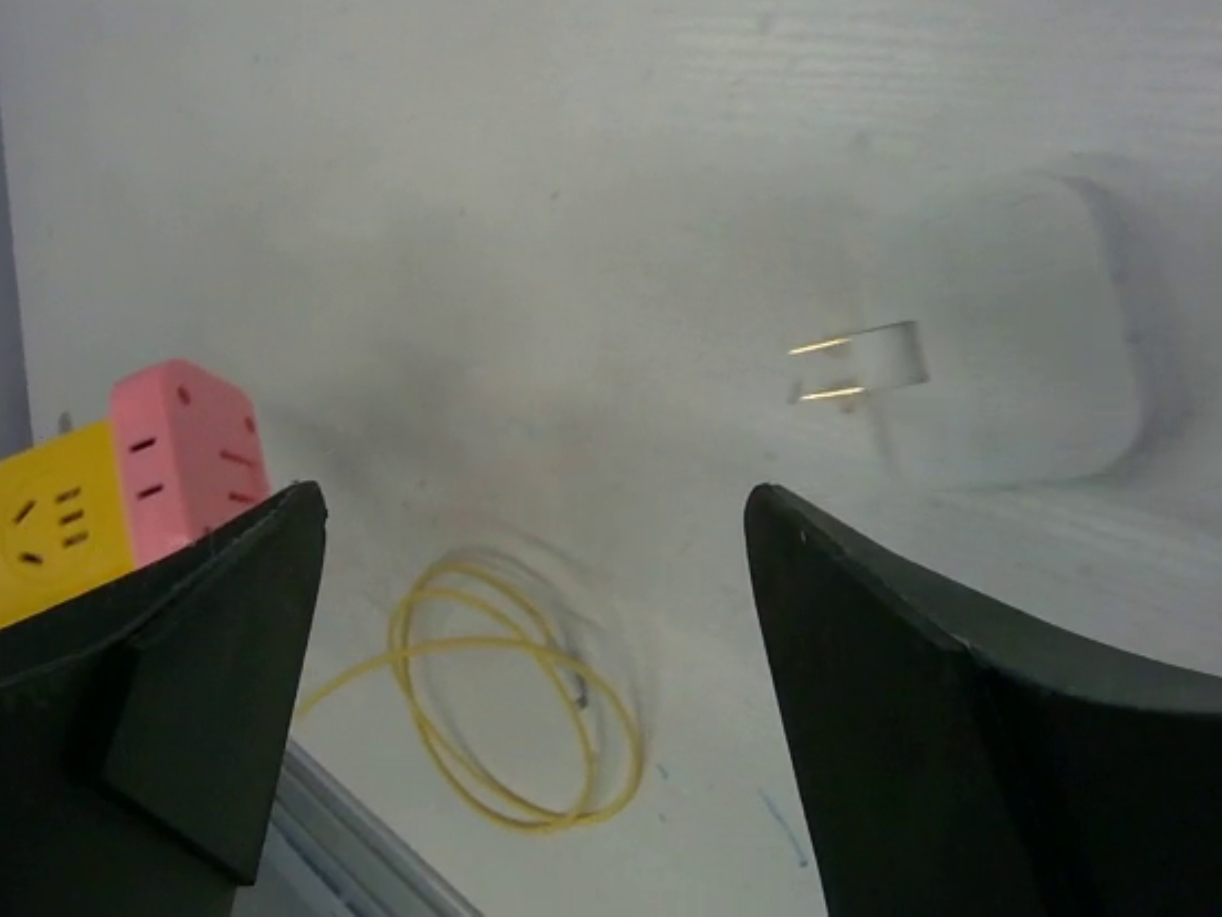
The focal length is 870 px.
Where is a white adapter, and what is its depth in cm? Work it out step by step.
Location: (990, 364)
Edges: (798, 379), (1121, 311)
Size in pixels = sqrt((1121 - 798)^2 + (379 - 311)^2) = 330 px
Actual size: about 7.4 cm
Distance = focal length * actual size / size in pixels = 870 * 7.4 / 330 = 19.5 cm
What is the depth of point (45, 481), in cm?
23.7
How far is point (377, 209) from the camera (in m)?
0.342
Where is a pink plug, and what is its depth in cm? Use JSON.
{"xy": [193, 472], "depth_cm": 22.4}
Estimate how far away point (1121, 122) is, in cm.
17.4
